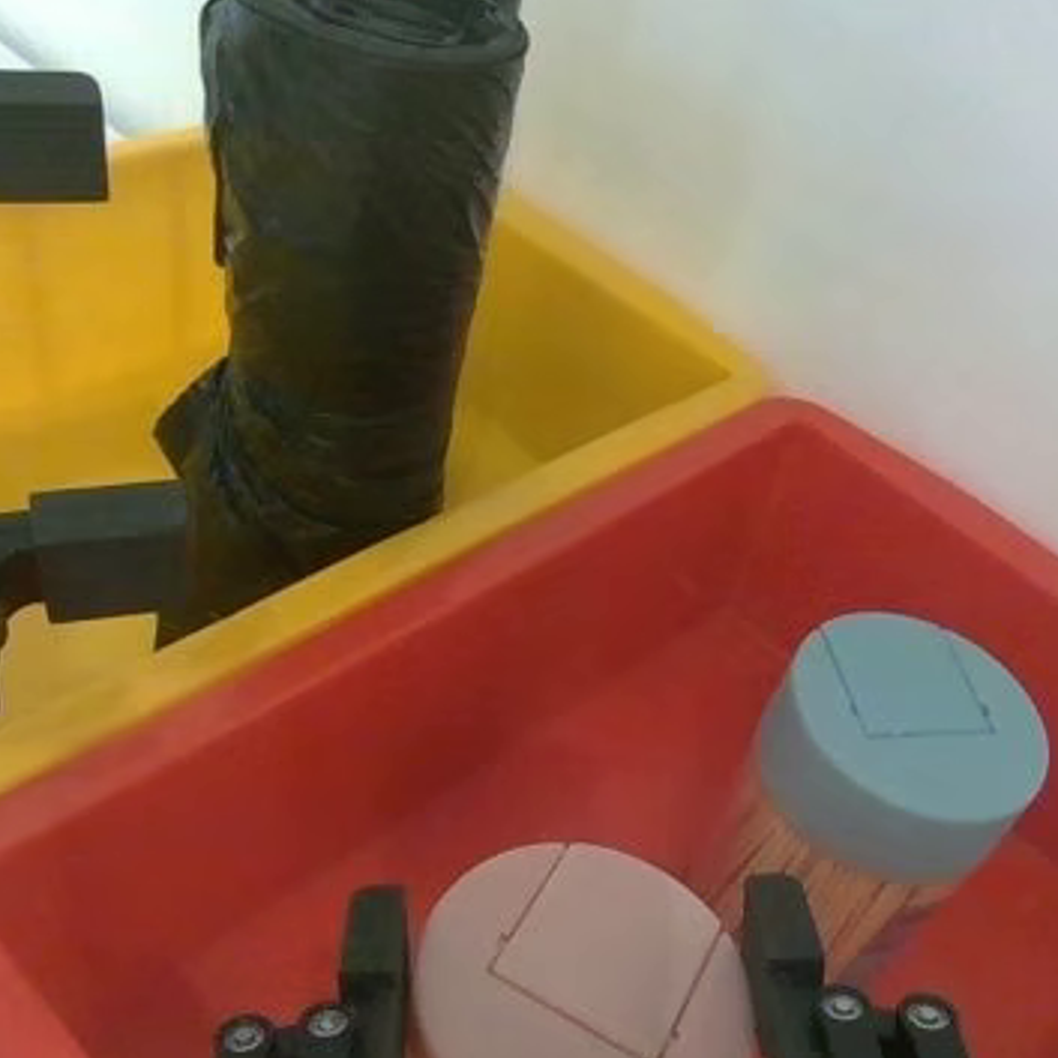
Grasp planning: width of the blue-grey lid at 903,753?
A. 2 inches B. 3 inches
A.
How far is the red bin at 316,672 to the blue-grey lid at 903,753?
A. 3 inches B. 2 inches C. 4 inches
C.
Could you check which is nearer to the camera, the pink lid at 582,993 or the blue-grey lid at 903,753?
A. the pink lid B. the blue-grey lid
A.
